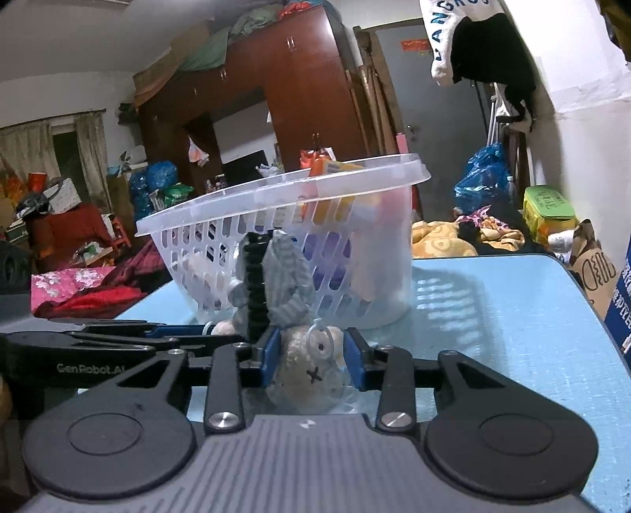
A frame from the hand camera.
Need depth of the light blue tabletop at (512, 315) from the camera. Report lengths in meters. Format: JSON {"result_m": 0.20}
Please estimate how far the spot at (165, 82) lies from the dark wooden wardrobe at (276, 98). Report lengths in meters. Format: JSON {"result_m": 1.57}
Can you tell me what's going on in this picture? A black gripper with blue-tipped jaws is held close to a small pale plush-like item in front of a translucent plastic basket on a table, in a cluttered room.
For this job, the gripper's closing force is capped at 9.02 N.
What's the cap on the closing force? 9.02 N
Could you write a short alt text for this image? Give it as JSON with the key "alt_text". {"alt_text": "Gripper view of a translucent plastic basket on a light blue table in a cluttered room"}
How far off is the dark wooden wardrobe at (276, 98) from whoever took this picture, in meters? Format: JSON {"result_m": 2.37}
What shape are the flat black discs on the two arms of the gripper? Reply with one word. Round
